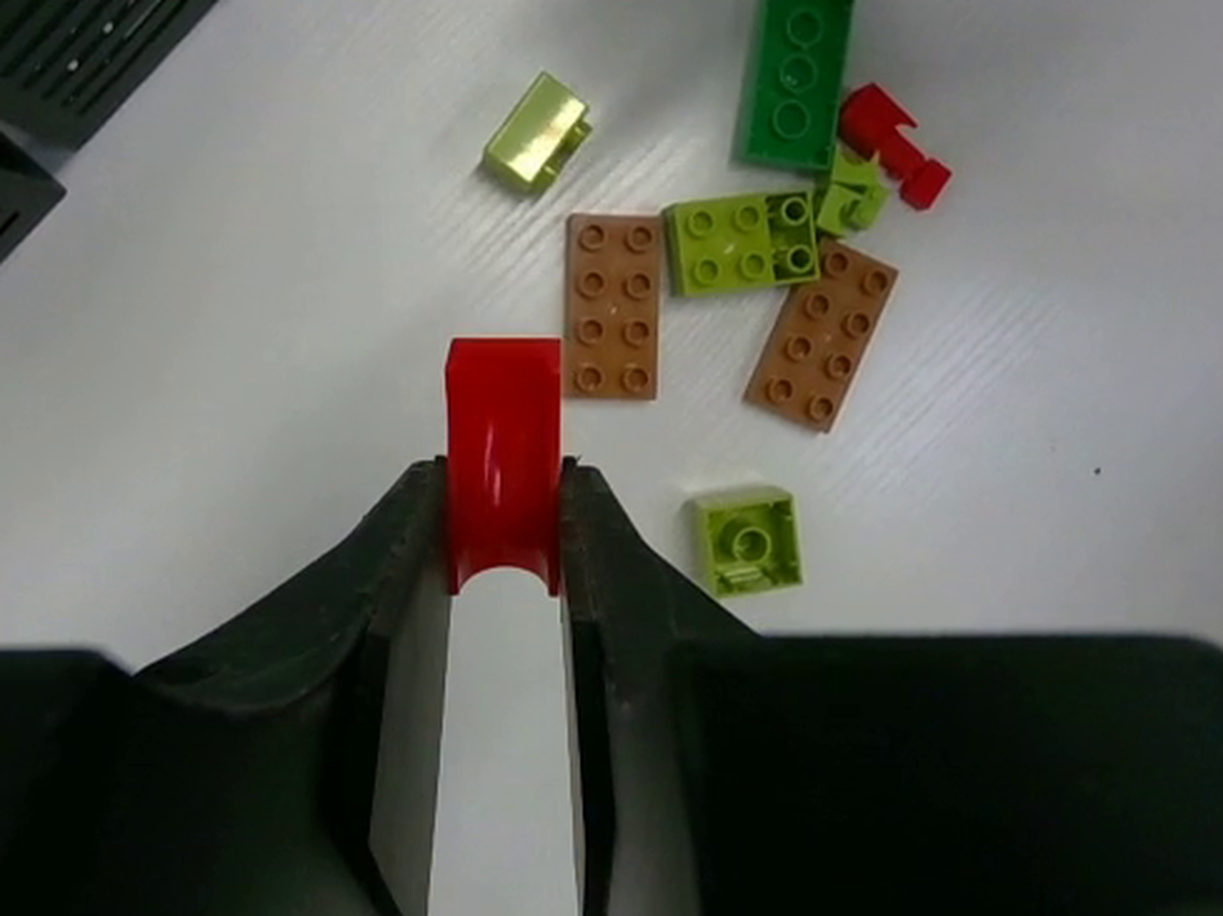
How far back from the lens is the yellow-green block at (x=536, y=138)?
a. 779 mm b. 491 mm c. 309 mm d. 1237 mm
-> c
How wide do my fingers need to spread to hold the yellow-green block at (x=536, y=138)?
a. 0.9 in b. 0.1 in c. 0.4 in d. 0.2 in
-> a
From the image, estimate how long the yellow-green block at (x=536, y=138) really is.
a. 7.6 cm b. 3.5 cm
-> b
